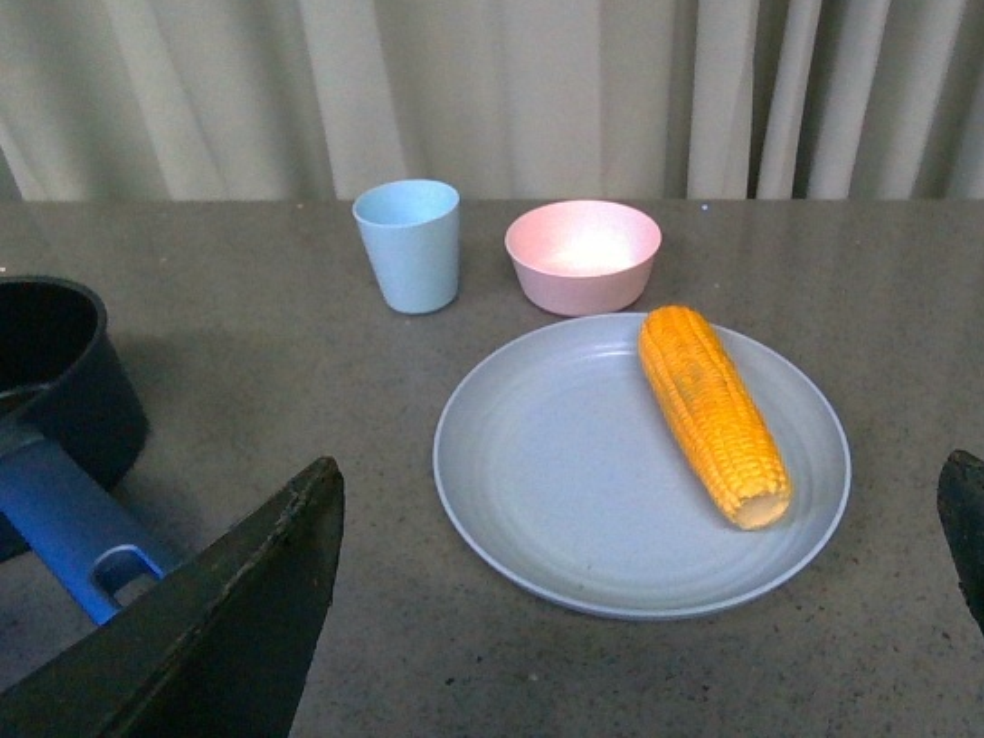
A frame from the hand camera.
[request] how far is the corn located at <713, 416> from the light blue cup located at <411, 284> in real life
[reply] 259 millimeters
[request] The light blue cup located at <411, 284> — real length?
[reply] 102 millimeters
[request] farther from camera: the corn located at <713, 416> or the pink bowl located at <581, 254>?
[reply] The pink bowl
